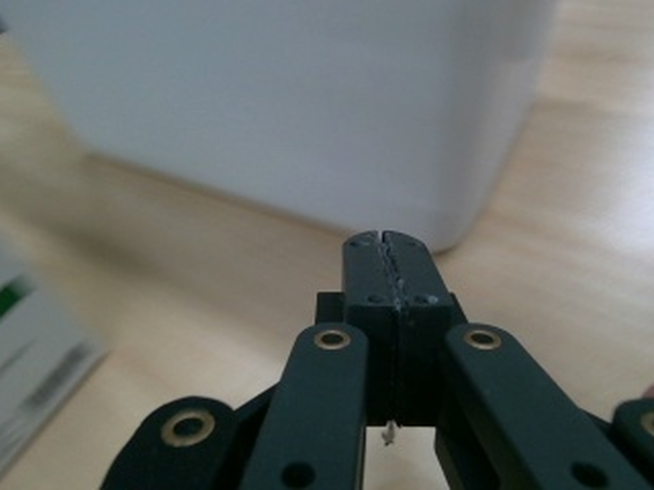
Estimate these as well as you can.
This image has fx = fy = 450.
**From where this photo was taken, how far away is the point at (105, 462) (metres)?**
The depth is 0.128 m.

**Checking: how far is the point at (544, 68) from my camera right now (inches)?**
About 10.4 in from the camera.

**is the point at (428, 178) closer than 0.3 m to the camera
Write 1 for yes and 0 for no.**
1

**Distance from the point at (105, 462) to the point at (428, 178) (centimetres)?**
Around 12.6 cm, point to point.

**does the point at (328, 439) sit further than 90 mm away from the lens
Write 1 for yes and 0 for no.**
0

